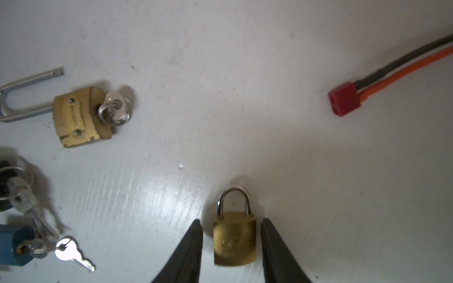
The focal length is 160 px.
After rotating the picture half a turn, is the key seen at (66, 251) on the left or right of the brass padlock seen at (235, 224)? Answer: right
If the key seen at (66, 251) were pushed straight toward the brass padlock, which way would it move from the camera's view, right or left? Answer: right
